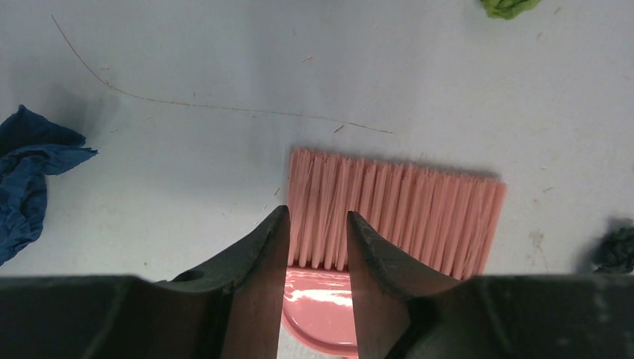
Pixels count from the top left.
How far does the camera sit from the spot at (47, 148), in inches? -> I'd estimate 5.0 inches.
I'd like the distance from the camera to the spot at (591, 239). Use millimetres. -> 194 millimetres.
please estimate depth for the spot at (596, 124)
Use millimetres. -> I'd estimate 179 millimetres.
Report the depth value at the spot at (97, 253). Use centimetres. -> Around 16.6 centimetres.
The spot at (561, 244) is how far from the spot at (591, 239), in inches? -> Approximately 0.8 inches.
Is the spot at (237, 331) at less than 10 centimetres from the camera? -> Yes.
